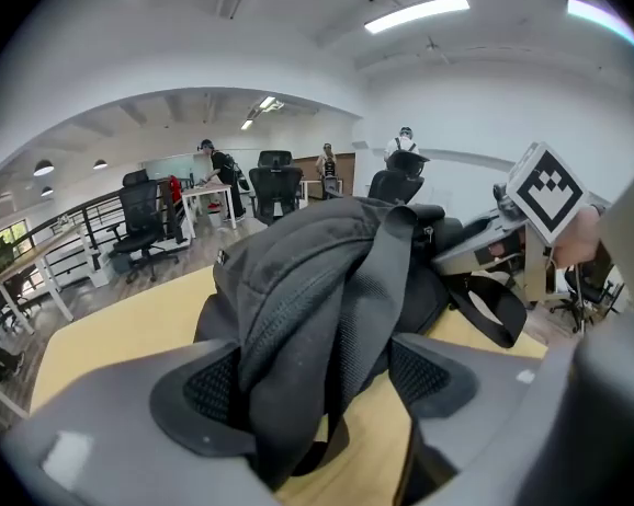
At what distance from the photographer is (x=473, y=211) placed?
6.943ft

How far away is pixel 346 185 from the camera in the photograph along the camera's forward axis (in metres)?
4.405

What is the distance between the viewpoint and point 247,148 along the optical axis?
18.557 ft

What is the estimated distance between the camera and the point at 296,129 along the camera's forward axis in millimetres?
5167

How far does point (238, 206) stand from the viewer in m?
3.156

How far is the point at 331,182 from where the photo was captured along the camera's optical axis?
386.9 centimetres

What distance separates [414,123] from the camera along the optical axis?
2324mm

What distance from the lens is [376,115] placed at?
2808mm

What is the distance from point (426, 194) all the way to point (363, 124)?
2.065 metres

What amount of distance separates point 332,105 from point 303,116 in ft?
9.797

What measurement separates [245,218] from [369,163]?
3.058 meters

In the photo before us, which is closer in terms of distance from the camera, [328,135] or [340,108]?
[340,108]

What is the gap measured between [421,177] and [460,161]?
83.30 inches

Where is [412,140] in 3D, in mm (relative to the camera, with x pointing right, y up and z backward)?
(1771, 2135, -2481)

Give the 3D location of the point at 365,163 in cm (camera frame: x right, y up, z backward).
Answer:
(111.1, 208.6, -347.6)

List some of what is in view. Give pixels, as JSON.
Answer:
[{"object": "grey padded shoulder strap", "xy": [358, 329]}]

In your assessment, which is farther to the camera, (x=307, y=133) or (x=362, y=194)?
(x=307, y=133)
